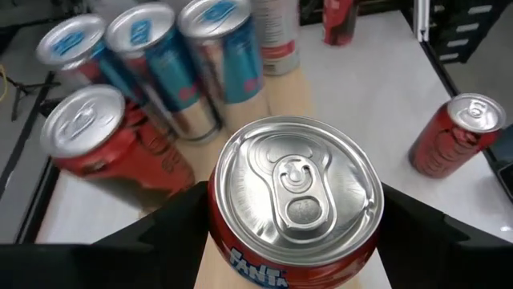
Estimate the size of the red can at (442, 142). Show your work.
Actual size ≈ 12.6 cm
Endpoints: (412, 165), (496, 103)
Apparent size = sqrt((496 - 412)^2 + (165 - 103)^2) = 104 px
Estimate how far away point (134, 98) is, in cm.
22.2
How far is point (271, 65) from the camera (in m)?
0.304
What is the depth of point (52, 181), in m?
0.464
